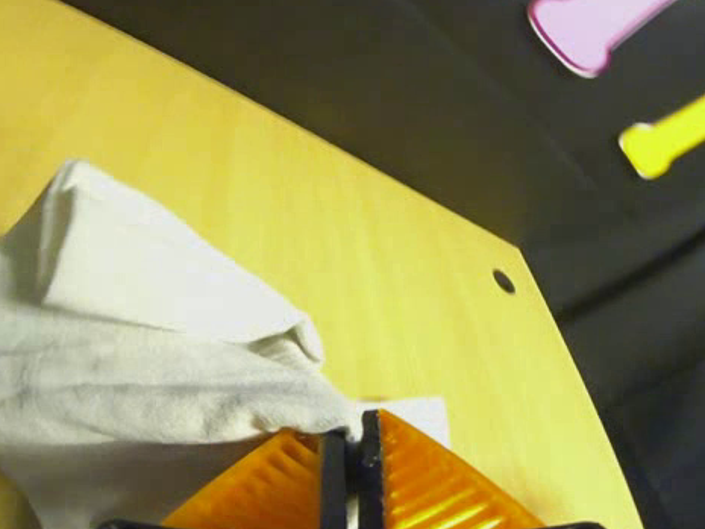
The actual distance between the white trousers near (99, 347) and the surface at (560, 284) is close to 96cm.
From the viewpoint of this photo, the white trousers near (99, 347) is 13cm away.
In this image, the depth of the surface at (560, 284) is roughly 94cm.
